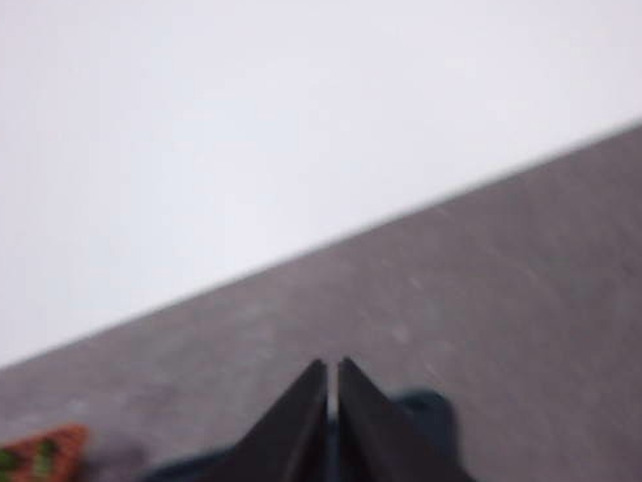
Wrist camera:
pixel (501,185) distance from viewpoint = 71 centimeters
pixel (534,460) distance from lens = 34 centimeters
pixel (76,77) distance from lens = 75 centimeters
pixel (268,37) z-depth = 70 centimeters
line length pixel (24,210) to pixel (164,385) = 37 centimeters
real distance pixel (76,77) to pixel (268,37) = 25 centimeters
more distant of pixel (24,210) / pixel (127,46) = pixel (24,210)
